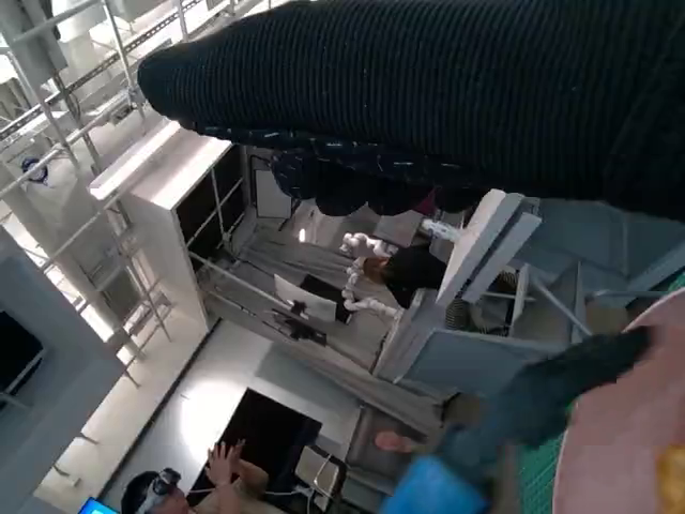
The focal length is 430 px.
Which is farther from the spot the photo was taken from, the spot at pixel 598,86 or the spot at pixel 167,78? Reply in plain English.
The spot at pixel 167,78 is the farther one.
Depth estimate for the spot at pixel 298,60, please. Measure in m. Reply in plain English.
0.068 m from the camera.
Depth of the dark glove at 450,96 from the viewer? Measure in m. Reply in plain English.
0.063 m.
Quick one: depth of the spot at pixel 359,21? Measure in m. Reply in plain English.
I'd say 0.066 m.
